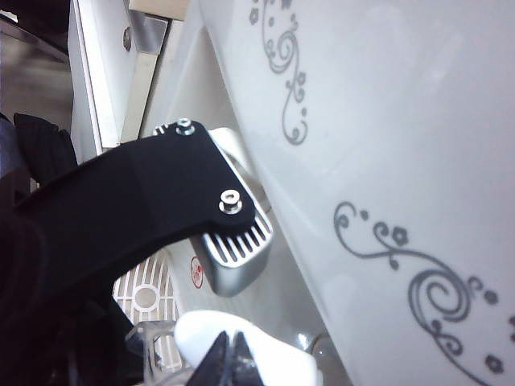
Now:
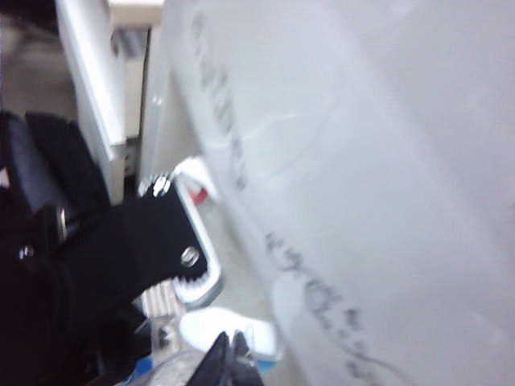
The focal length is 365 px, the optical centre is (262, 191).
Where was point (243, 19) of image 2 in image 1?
out of view
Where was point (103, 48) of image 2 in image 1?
[113, 46]
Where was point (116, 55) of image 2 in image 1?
[127, 49]
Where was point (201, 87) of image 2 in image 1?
[247, 28]
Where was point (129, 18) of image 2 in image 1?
[151, 2]
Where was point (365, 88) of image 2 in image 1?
out of view
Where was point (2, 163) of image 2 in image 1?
out of view
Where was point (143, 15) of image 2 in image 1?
[167, 3]
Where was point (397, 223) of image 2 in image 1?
out of view
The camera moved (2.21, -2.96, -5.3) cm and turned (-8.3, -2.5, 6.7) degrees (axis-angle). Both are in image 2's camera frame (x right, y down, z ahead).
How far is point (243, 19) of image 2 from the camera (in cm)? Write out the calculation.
Same point in image 1: out of view, so can't triangulate
Depth by eye ≈ 14.1 cm
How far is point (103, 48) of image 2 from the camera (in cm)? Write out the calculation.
Same point in image 1: (113, 46)
Lens distortion: small
With the camera's turn undone = (113, 46) rotated by (8.3, 2.5, -6.7) degrees = (102, 3)
Disparity in y = 3 − 48 = -45 px
Pixels from centre = 3 − 191 = -188 px
Depth = (focal length × move down − pixels from centre × move ahead) ÷ disparity = (365 × (-2.96) − (-188) × (-5.3)) ÷ (-45) = (-1080.4 − 996.4) ÷ (-45) = -2076.8 ÷ (-45) = 46.2 cm
